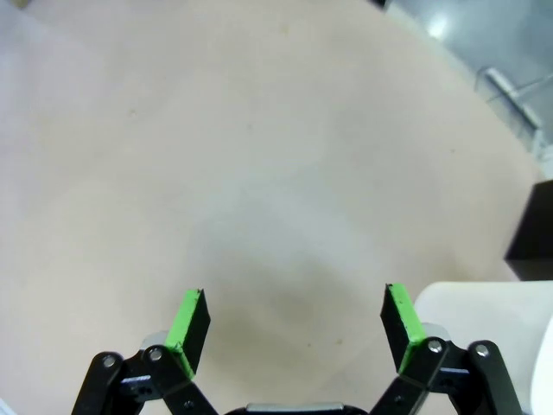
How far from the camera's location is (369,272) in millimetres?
261

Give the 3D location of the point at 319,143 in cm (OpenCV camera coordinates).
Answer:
(3.7, -6.3, 26.5)

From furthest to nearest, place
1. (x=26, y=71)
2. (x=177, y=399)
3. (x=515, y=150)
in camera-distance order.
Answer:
(x=515, y=150) → (x=26, y=71) → (x=177, y=399)

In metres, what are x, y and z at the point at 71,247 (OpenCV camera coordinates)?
(-0.179, 0.027, 0.232)

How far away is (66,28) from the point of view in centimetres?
24.6

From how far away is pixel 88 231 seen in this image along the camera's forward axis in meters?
0.236

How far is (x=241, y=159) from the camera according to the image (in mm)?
256

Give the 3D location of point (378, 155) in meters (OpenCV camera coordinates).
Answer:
(0.093, -0.055, 0.271)

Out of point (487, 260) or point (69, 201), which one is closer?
point (69, 201)

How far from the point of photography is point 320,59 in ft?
0.898

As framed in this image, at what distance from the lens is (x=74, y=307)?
0.228 metres

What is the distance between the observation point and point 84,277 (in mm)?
232

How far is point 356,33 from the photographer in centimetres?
28.2

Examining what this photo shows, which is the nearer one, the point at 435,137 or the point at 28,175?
the point at 28,175

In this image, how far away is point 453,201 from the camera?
0.909 feet

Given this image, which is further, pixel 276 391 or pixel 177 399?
pixel 276 391

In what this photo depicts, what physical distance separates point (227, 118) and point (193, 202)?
7.7 cm

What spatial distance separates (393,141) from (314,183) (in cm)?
9.0

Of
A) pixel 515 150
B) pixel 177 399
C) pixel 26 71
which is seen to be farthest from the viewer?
pixel 515 150

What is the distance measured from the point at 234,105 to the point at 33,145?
20.3cm

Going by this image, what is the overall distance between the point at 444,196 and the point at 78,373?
38.6 cm

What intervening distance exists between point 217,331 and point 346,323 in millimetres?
109

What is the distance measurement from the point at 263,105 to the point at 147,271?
17.2 cm
